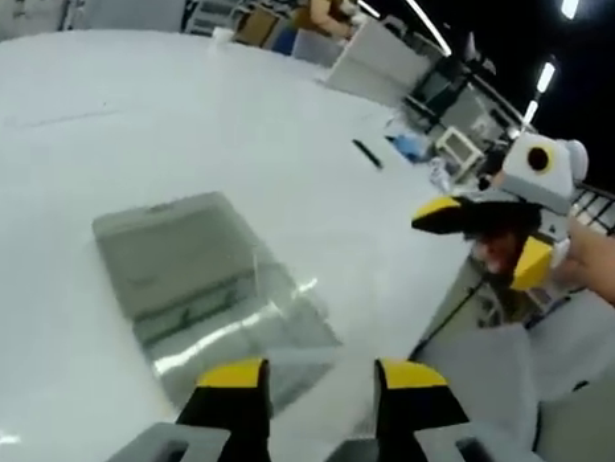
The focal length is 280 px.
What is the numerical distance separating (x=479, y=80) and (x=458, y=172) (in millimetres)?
5044

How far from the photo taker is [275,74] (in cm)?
88.9

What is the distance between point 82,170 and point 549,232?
1.648ft

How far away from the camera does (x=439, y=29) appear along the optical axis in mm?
3852

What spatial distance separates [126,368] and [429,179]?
1035 mm

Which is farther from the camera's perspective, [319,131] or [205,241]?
[319,131]

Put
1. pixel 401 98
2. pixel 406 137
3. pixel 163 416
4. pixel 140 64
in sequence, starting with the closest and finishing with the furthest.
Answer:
1. pixel 163 416
2. pixel 140 64
3. pixel 406 137
4. pixel 401 98

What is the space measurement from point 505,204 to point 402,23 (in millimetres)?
5912

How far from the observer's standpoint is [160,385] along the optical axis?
191 millimetres

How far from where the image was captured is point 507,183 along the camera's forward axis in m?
0.227

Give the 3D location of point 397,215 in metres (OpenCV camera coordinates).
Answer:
(0.203, -0.037, 0.616)

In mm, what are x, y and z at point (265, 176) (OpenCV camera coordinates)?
(-70, -89, 455)

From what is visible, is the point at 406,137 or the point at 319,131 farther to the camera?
the point at 406,137

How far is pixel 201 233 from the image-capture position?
30.2 centimetres

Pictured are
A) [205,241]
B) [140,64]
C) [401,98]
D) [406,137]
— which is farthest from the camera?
[401,98]

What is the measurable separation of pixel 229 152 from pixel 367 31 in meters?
0.888

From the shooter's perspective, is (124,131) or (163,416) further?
(124,131)

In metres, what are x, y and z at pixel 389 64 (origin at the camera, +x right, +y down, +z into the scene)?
(0.398, -0.831, 1.181)

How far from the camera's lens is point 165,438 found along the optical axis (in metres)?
0.051

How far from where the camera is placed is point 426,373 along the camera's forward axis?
0.084 metres

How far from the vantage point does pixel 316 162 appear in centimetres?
58.0

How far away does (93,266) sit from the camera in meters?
0.220

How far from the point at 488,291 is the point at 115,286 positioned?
3112mm
